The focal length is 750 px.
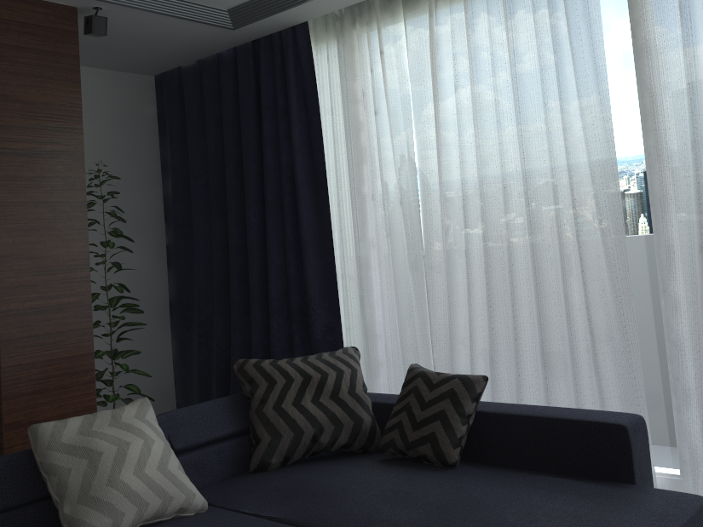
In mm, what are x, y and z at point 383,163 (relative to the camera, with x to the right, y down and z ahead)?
(178, -548, 4112)

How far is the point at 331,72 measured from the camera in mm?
4368

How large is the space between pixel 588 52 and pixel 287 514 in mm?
2325

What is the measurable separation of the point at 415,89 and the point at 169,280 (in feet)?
7.92

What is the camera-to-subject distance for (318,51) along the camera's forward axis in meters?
4.41

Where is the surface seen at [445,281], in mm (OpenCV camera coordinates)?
(482, 91, 3879)

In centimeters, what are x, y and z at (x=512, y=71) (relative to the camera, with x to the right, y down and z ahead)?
(78, -92, 353)

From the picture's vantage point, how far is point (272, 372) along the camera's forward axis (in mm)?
3343

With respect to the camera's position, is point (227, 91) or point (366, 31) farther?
point (227, 91)

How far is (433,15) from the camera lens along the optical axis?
3837mm

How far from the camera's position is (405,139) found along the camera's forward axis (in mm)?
4051

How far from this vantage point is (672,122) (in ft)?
10.0

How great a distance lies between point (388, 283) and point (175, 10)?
1.88m

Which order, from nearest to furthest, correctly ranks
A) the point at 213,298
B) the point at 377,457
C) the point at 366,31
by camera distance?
the point at 377,457, the point at 366,31, the point at 213,298

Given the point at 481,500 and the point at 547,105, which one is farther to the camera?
the point at 547,105

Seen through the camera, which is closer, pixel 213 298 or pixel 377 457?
pixel 377 457

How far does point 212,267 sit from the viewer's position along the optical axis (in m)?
5.12

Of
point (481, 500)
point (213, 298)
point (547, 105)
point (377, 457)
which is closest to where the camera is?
point (481, 500)

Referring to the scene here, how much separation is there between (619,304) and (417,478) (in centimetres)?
122

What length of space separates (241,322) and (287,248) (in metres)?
0.65

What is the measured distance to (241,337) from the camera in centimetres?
492

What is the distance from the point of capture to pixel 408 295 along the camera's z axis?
413 centimetres

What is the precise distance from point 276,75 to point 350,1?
757 millimetres
